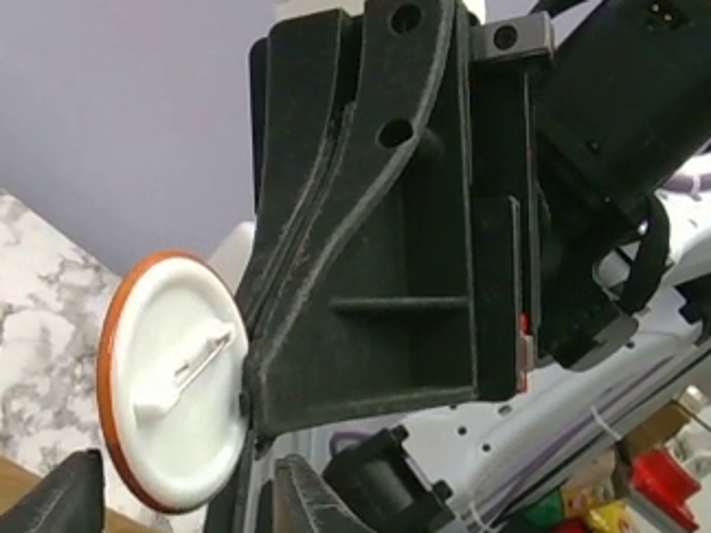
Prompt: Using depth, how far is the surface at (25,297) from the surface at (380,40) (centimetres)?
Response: ~51.3 cm

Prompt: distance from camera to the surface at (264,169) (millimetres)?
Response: ~210 mm

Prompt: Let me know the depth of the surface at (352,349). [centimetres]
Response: ~18.5 cm

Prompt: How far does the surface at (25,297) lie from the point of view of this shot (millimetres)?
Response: ~651 mm

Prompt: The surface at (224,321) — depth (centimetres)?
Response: ~15.1 cm

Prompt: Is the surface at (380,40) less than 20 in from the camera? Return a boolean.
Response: True

